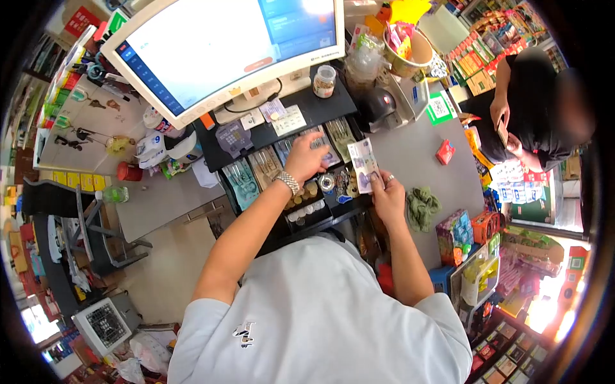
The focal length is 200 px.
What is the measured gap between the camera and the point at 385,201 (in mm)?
382

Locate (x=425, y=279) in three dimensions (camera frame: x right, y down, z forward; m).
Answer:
(0.290, 0.193, 0.336)

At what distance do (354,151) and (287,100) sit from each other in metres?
0.211

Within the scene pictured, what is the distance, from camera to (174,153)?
1.600 ft

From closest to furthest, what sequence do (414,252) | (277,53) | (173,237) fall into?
(277,53), (414,252), (173,237)

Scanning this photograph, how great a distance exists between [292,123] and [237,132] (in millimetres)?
133

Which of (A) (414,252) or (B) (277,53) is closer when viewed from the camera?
(B) (277,53)

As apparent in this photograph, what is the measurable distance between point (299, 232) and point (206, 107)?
1.267 feet

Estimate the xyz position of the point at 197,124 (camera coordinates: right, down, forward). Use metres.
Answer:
(-0.259, -0.182, 0.452)

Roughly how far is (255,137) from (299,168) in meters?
0.156

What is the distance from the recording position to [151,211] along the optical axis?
1.995 ft

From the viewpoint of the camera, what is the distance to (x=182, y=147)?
0.483 metres

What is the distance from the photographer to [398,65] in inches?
15.72

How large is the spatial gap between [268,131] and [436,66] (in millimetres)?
660

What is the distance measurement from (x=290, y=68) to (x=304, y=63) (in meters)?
0.029

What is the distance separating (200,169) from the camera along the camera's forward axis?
0.563 m

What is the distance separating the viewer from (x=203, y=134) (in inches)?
17.83

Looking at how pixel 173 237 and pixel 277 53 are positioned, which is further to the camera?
pixel 173 237

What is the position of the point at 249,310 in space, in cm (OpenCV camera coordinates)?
(-6.7, 17.2, 24.4)

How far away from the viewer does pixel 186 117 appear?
1.062ft

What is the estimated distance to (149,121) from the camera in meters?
0.347

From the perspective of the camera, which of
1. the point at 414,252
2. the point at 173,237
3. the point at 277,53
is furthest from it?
the point at 173,237

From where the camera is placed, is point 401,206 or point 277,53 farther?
point 401,206
